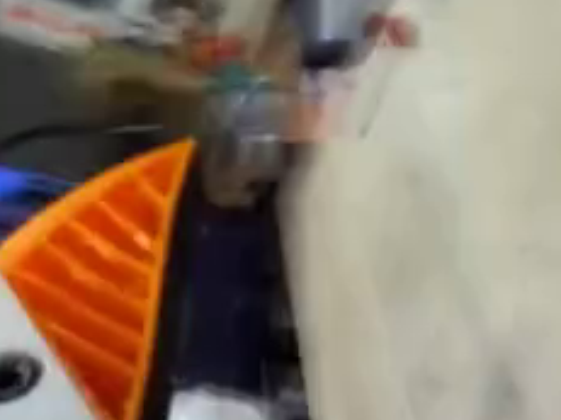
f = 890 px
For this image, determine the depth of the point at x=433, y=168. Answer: 632 mm
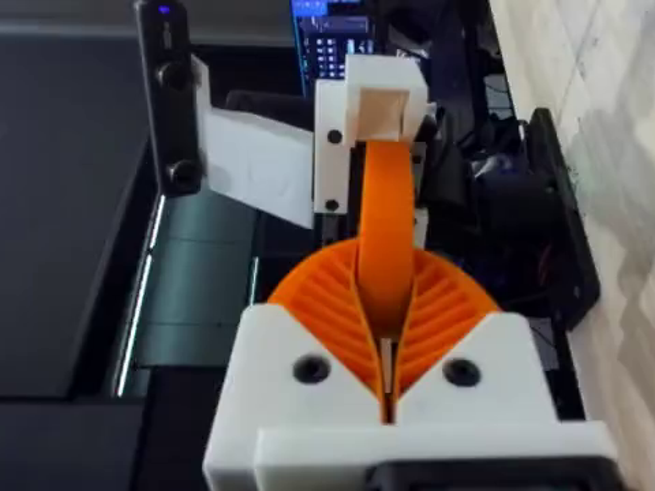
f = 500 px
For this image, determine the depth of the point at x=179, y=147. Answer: 342 mm
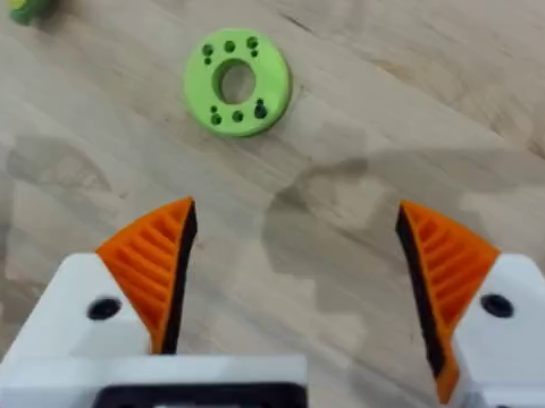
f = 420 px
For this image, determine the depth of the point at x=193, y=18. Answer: 365 mm
